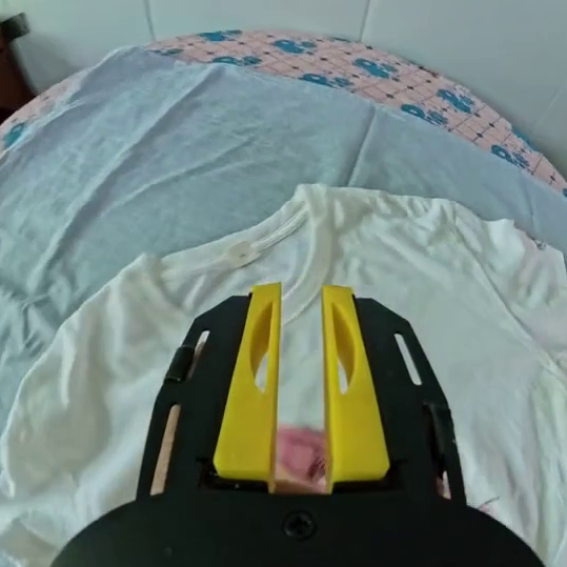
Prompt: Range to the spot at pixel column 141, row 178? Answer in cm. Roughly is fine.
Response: Approx. 43cm.

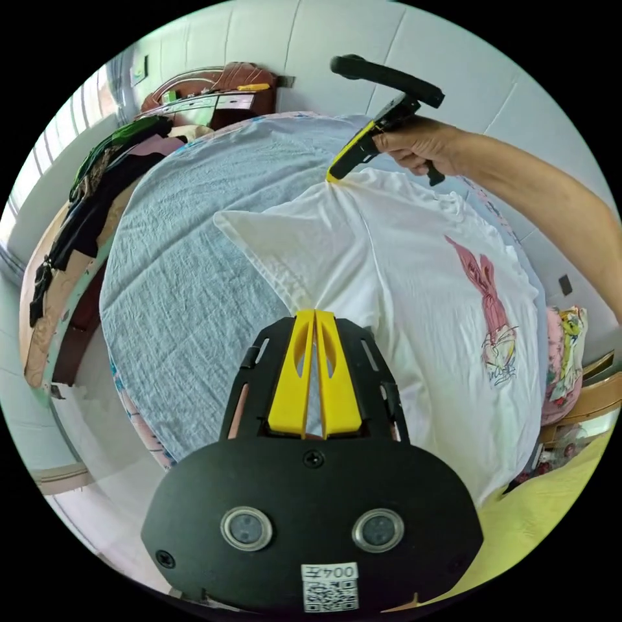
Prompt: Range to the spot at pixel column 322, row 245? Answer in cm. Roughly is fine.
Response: Approx. 27cm.

